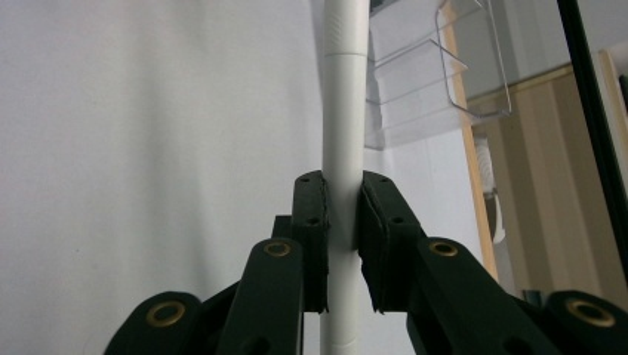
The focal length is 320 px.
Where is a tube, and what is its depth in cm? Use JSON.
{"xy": [338, 42], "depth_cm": 8.9}
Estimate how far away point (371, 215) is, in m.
0.089
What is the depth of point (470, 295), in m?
0.057
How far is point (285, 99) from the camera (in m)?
0.214
